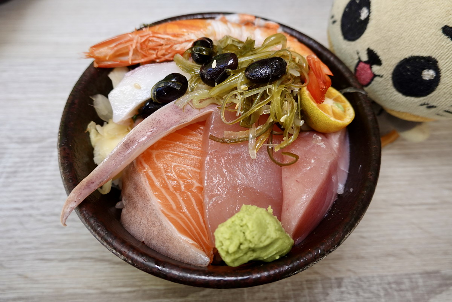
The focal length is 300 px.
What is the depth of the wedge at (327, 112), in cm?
14.3
